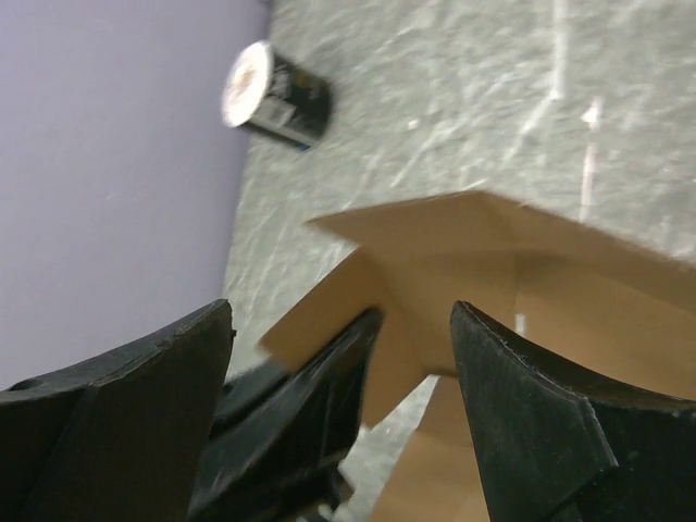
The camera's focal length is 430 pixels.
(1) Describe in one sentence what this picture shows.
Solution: Dark gripper fingers are seen close up beside an open brown cardboard box, with a dark can that has a pale end lying on a grey, streaked surface.
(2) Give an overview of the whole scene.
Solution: A grey surface with pale streaks fills much of the view, with a plain greyish-purple area along the left side. A dark cylindrical can with a whitish end lies near the top left, and folded brown cardboard takes up the right and centre. Black gripper parts reach in from the bottom, and another dark, blurry object sits between them.
(3) Based on this photo, what's the distance between the surface at (x=241, y=188) and the black can at (x=278, y=103), in millimeters? Number only.
Solution: 216
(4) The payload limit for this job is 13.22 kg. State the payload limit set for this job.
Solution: The payload limit for this job is 13.22 kg.
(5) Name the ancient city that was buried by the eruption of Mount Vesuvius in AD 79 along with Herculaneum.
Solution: Pompeii was buried along with Herculaneum in AD 79.
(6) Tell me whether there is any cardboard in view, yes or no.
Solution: Yes, there is brown cardboard in view.
